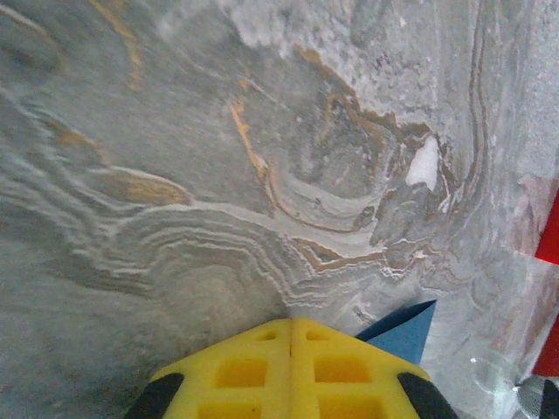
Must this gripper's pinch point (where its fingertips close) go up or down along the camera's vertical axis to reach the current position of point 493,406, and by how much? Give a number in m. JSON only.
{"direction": "down", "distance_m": 0.168}

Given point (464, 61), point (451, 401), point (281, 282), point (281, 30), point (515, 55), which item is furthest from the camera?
point (451, 401)

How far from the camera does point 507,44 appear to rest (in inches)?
5.18

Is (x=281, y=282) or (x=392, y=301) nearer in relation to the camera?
(x=281, y=282)

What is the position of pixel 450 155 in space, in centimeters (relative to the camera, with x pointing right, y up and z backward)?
(6.2, 2.0, -12.7)

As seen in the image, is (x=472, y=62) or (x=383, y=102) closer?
(x=383, y=102)

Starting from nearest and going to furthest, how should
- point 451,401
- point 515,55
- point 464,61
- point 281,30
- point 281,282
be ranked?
point 281,30, point 281,282, point 464,61, point 515,55, point 451,401

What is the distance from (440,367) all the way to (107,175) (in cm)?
20.7

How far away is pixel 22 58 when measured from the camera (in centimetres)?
4.3

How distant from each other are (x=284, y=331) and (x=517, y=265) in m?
0.235

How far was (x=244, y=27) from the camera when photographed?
6.1cm

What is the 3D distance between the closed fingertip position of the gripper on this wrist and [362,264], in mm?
34

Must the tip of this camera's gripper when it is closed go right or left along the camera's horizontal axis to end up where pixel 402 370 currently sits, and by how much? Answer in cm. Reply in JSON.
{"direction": "right", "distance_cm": 2.1}

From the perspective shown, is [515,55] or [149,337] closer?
[149,337]

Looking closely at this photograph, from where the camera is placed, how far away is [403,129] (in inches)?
4.02

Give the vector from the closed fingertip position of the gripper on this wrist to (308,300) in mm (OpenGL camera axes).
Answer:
(6, 10, -3)

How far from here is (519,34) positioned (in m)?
0.136

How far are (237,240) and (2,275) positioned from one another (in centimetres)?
4.0

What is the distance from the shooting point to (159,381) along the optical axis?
6.1cm

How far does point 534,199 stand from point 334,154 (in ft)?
0.671

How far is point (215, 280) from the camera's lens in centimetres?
7.3

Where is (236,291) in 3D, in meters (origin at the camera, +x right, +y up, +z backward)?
(-0.011, -0.019, -0.078)

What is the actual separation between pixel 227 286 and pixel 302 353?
0.84 inches

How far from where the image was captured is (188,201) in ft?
0.209

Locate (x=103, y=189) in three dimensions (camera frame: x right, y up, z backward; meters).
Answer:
(-0.028, 0.003, -0.054)

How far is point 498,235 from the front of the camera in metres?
0.194

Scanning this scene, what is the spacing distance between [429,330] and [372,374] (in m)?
0.120
